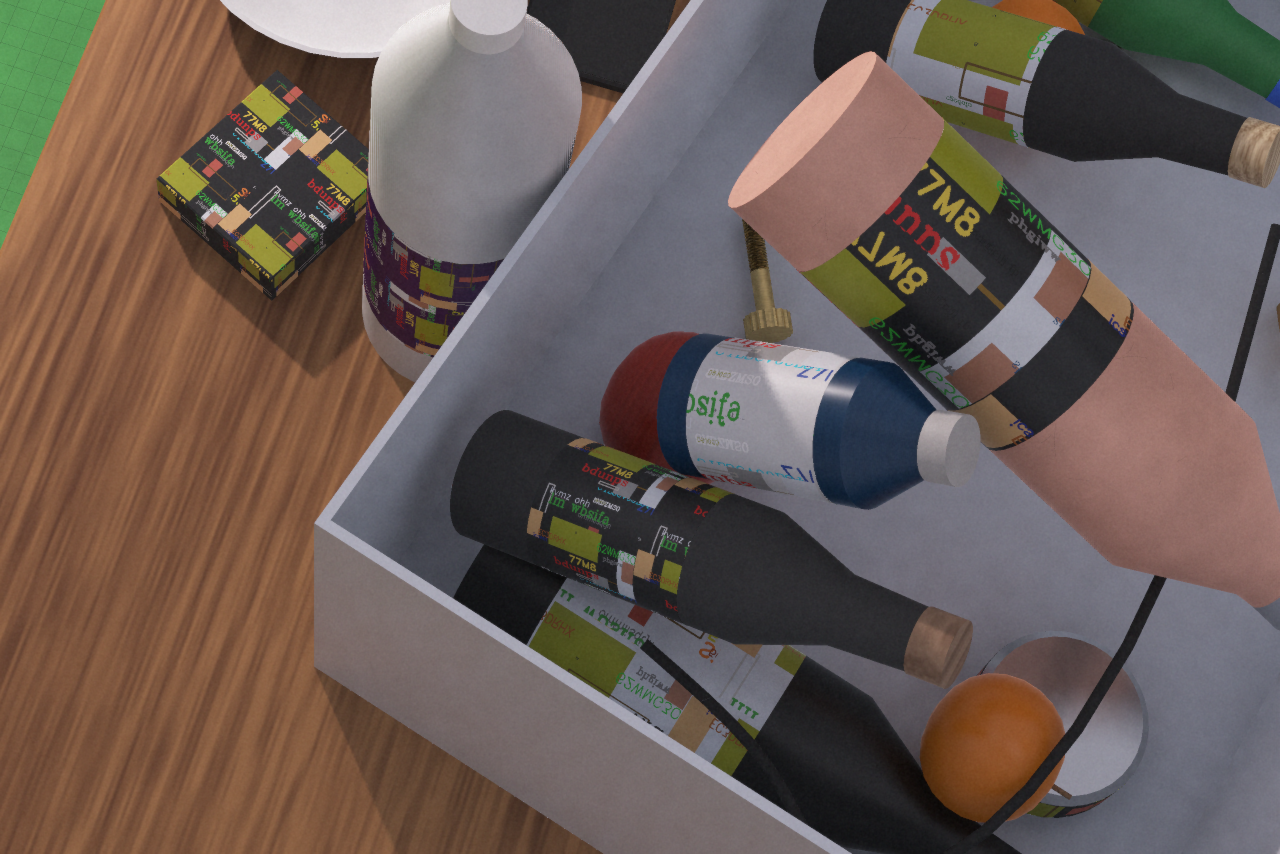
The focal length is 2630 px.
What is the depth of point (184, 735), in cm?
122.8
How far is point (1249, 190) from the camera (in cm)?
138.9
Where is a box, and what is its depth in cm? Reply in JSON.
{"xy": [270, 184], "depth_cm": 129.9}
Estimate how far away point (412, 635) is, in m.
1.099
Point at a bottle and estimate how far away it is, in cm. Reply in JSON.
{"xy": [685, 549], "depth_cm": 110.3}
